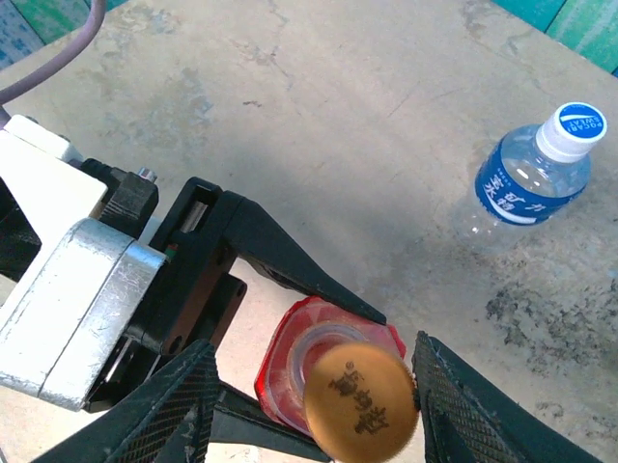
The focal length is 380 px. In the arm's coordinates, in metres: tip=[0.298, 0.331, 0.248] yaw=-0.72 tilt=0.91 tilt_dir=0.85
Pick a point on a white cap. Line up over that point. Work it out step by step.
White cap: pixel (575, 127)
Spot straight below the gripper: (315, 360)
Offset right in the picture ≈ 0.153 m
Offset up in the picture ≈ 0.134 m
Picture right, in the arm's axes = (cos(yaw), sin(yaw)) = (cos(-0.72), sin(-0.72)) = (0.752, -0.659)
Picture up, in the arm's axes = (-sin(yaw), cos(yaw)) = (0.659, 0.752)
Move = offset right × picture right + offset up × picture up = 0.153 × (0.752, -0.659) + 0.134 × (0.659, 0.752) = (0.203, 0.000) m
New position = tip + move = (0.298, 0.331) + (0.203, 0.000) = (0.501, 0.331) m
Length of the move = √(0.203² + 0.000²) = 0.203 m
Already lined up (within 0.02 m)? 0.203 ≥ 0.02, so no
